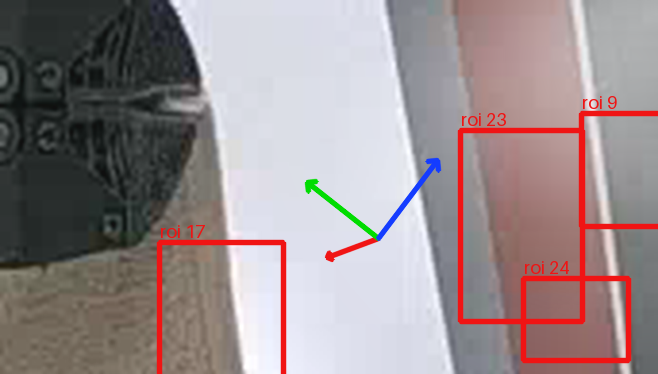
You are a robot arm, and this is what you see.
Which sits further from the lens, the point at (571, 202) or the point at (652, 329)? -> The point at (652, 329)
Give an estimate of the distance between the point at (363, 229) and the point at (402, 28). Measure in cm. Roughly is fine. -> 159 cm
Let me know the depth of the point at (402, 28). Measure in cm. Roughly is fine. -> 198 cm
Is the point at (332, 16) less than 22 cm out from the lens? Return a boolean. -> False
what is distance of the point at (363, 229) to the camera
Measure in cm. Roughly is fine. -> 46 cm
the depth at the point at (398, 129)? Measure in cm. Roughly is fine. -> 48 cm
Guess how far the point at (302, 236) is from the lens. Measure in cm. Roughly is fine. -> 42 cm
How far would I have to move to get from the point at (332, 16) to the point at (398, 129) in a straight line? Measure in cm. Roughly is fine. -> 8 cm
